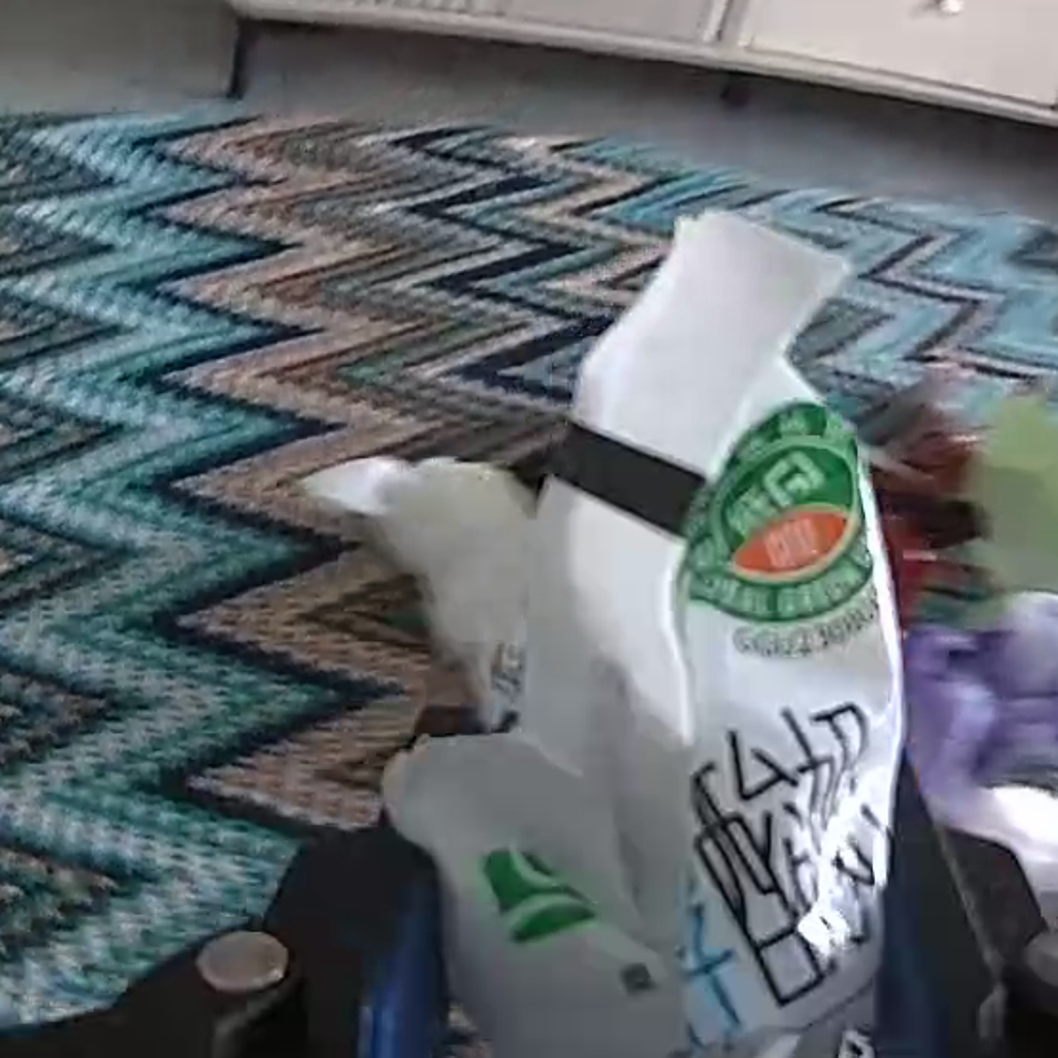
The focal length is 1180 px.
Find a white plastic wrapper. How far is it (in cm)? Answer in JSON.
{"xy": [657, 846], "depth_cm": 8.7}
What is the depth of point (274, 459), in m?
0.291
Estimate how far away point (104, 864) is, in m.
0.200
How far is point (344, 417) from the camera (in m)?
0.309
